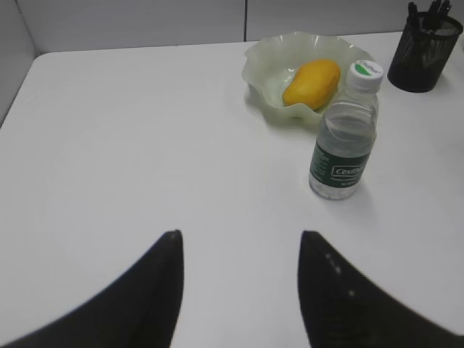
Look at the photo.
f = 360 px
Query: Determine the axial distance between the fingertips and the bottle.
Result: approx. 24.8 centimeters
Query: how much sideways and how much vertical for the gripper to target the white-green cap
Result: 11.5 centimeters right; 2.9 centimeters up
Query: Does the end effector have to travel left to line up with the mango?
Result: no
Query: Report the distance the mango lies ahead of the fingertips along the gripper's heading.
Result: approx. 42.1 centimeters
